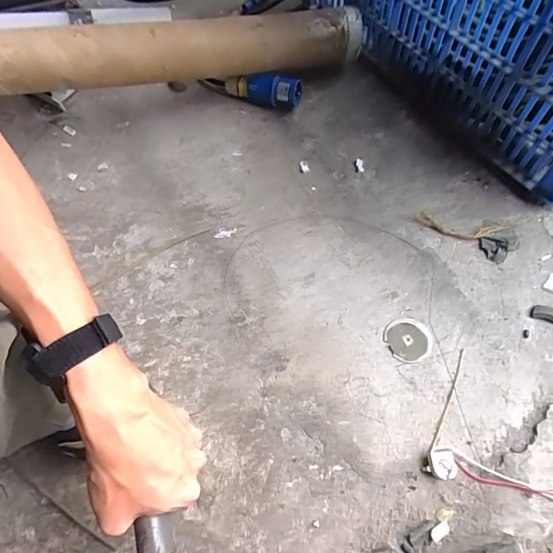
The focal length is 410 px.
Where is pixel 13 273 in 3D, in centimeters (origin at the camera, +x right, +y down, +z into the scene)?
(-17.1, -0.2, 26.2)

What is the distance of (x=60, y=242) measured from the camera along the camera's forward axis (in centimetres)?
28.7

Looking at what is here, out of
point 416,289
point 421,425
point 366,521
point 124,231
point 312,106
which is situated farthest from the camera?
point 312,106

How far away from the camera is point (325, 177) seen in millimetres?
632

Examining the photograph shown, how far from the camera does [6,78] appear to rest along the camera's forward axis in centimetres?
52.4

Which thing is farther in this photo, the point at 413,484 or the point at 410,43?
the point at 410,43

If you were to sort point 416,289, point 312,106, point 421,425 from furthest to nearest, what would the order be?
point 312,106, point 416,289, point 421,425

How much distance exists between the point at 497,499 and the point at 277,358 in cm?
27.3

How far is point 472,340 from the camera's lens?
49.8cm

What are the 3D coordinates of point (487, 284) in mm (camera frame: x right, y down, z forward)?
(280, 10, 538)

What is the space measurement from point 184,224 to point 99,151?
0.715ft

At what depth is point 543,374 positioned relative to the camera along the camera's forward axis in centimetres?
48.0

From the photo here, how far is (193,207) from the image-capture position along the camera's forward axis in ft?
2.007

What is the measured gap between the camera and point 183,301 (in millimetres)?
539

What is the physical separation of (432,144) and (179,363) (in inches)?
20.63

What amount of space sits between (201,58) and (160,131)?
5.72 inches

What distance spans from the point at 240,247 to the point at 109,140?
317mm

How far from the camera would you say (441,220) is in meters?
0.581

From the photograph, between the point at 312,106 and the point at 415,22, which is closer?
the point at 415,22

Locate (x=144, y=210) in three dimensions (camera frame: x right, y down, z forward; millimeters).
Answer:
(-201, -100, 615)

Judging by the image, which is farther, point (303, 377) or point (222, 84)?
point (222, 84)

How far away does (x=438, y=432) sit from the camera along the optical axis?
0.453 metres

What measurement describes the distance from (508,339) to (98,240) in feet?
1.859
